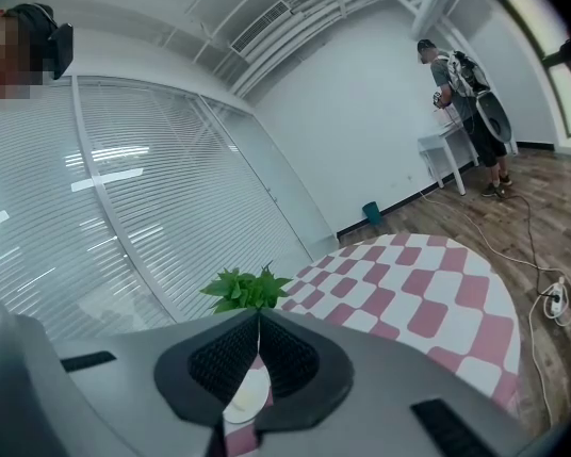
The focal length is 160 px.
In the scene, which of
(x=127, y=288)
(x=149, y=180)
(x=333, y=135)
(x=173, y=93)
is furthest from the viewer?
(x=333, y=135)

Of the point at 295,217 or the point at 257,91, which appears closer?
the point at 295,217

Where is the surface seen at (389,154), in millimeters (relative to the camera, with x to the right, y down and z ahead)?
(1459, -1006, 1971)

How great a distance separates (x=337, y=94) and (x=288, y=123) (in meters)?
0.82

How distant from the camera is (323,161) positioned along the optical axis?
7.326ft

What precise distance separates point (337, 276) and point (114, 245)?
772 millimetres

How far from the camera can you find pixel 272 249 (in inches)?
40.96

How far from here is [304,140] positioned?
2196mm

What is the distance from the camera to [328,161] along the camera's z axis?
2.22 meters

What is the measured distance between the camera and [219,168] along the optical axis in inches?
38.10

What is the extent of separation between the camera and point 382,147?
1.96 metres

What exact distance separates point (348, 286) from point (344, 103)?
8.017 feet

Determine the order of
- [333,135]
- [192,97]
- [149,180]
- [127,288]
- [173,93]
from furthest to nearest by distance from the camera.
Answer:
[333,135]
[192,97]
[173,93]
[149,180]
[127,288]

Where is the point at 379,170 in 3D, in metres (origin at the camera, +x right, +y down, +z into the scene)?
(1.339, -0.801, 2.081)

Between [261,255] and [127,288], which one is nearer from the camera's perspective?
[127,288]

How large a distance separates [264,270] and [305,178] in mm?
2100

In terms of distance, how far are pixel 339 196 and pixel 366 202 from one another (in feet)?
1.38

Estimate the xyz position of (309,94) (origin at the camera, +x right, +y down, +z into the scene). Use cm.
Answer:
(40.0, -193.0, 194.7)

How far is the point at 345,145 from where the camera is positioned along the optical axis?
208.9cm

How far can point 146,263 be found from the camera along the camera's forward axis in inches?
16.34

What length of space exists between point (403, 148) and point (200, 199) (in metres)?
2.55

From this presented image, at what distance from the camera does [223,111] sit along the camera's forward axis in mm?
1409

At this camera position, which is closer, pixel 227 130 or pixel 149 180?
pixel 149 180
